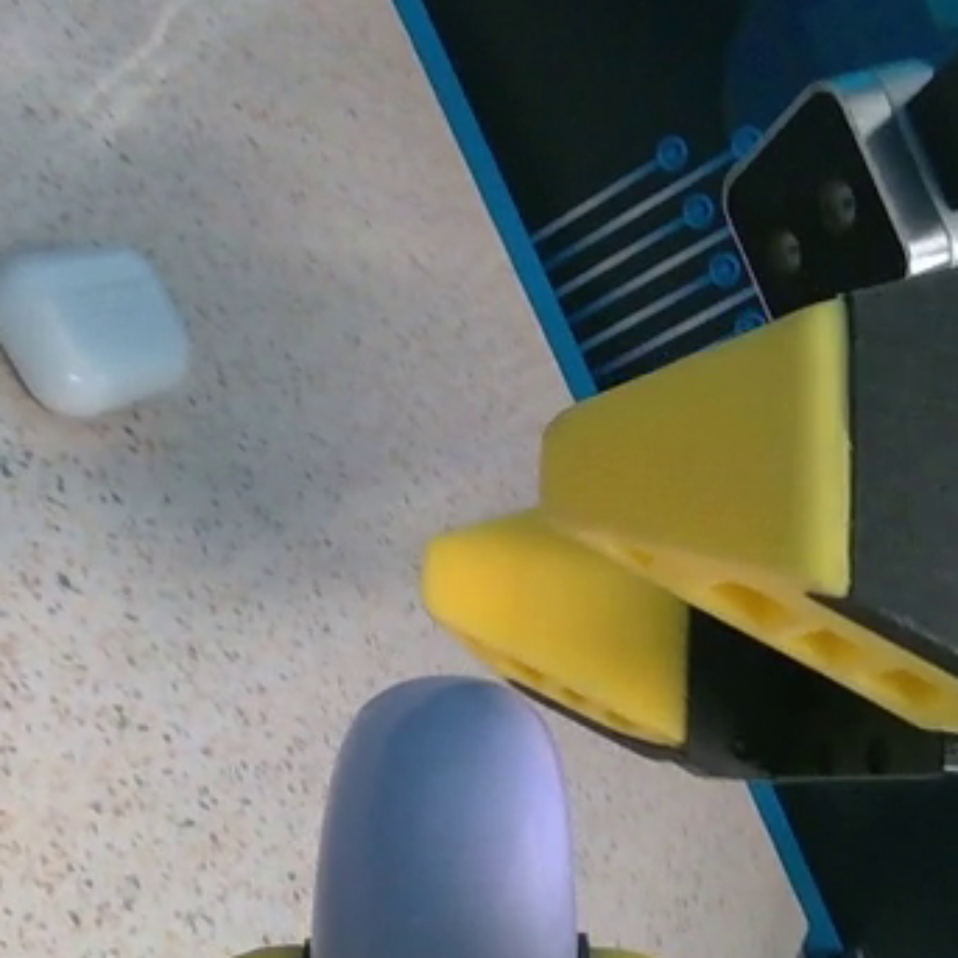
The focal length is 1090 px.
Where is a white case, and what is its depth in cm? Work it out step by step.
Pixel: (87, 328)
Opposite edges: (56, 247), (116, 412)
Size in the image = sqrt((116 - 56)^2 + (412 - 247)^2) = 176 px
Real size ≈ 4.6 cm
Distance from the camera = focal length * real size / size in the image = 1090 * 4.6 / 176 = 28.5 cm
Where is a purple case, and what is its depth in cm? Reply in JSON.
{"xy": [437, 875], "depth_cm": 7.7}
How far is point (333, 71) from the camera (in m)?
0.51
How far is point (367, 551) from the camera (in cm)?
38.7
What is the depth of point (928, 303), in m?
0.13
